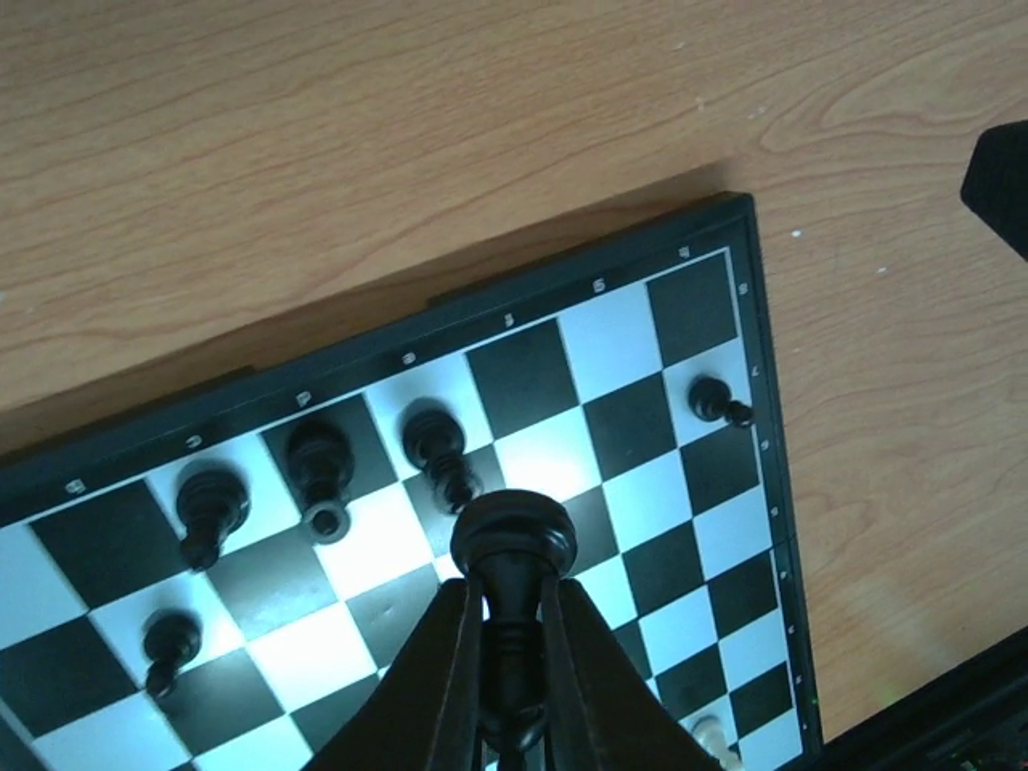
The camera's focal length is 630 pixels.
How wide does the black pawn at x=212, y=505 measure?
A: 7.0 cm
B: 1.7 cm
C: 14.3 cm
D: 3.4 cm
B
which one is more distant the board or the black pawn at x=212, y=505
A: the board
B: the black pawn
A
